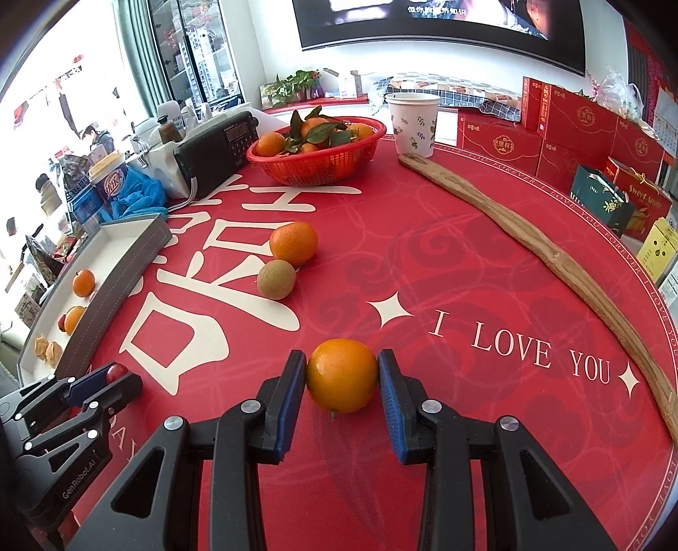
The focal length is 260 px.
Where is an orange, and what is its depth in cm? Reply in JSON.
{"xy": [342, 374], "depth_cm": 9.8}
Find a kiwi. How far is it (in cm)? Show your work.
Position in the image: (276, 278)
Opposite edges: (272, 299), (280, 259)
Apparent span = √((280 - 272)² + (299 - 259)²) = 41 px
Real span ≈ 2.6 cm
Depth = focal length × real span / apparent span = 260 × 2.6 / 41 = 16.5 cm
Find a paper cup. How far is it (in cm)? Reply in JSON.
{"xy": [413, 112], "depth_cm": 24.9}
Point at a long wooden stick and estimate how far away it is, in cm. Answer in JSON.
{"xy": [512, 222], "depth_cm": 18.5}
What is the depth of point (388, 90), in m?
1.09
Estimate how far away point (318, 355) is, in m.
0.11
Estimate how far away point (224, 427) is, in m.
0.06
